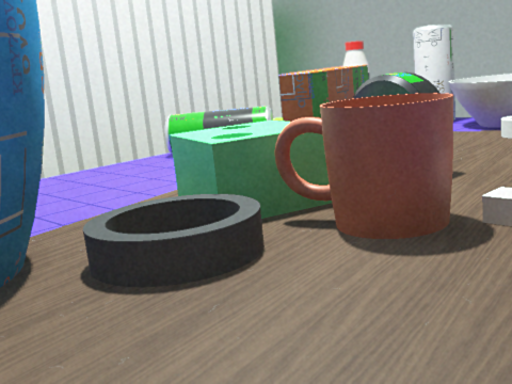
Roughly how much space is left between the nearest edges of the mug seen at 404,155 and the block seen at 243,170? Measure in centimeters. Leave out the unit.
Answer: 1.0
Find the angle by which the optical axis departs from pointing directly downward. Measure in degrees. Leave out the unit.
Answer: 78
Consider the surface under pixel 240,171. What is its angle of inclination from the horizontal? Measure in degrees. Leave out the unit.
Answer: 90
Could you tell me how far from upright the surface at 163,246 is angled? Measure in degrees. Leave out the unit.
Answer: 0
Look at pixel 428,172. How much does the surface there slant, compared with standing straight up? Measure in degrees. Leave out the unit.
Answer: 3
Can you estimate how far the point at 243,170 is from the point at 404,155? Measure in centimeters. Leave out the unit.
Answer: 11.7
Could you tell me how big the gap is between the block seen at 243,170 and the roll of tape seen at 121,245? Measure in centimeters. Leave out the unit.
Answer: 0.5
